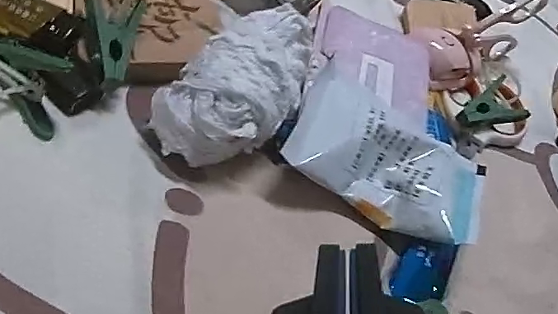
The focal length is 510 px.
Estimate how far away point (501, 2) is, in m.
0.434
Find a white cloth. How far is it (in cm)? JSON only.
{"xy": [232, 96], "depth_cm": 18.3}
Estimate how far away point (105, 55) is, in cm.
18.7
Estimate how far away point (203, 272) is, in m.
0.164
